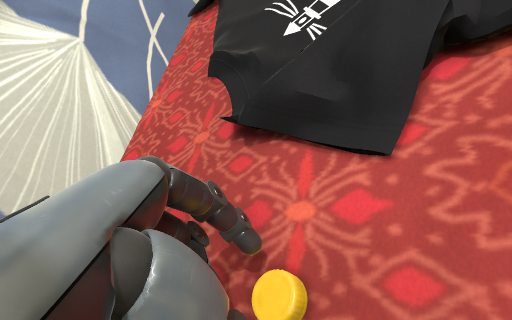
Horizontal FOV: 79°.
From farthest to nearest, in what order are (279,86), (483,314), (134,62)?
(134,62) → (279,86) → (483,314)

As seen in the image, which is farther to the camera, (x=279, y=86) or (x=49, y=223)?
(x=279, y=86)

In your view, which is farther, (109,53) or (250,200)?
(109,53)

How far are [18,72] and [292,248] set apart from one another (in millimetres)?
411

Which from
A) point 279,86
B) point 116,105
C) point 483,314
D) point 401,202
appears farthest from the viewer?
point 116,105

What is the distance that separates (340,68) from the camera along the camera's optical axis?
229 millimetres

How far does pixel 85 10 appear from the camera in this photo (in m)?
0.49

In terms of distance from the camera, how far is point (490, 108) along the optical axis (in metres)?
0.18

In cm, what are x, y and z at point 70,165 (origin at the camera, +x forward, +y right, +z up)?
(42.7, -25.5, -0.8)

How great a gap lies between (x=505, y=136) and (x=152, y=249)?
0.599 ft

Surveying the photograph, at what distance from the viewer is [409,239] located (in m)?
0.16

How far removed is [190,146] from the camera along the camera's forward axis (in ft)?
1.12

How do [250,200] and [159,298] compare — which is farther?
[250,200]

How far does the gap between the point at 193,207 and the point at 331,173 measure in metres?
0.10

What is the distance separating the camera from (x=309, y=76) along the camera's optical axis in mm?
238

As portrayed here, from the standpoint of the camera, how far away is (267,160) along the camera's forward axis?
0.26 metres

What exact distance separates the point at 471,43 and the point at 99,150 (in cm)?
45.7

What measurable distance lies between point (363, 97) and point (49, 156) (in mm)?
398

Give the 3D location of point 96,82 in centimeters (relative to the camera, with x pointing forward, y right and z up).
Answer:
(48.2, -24.8, 12.0)

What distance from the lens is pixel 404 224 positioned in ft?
0.56

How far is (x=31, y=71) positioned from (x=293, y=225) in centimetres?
40.4

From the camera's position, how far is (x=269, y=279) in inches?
7.22

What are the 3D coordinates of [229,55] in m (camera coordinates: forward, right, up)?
(0.373, -0.032, 0.126)
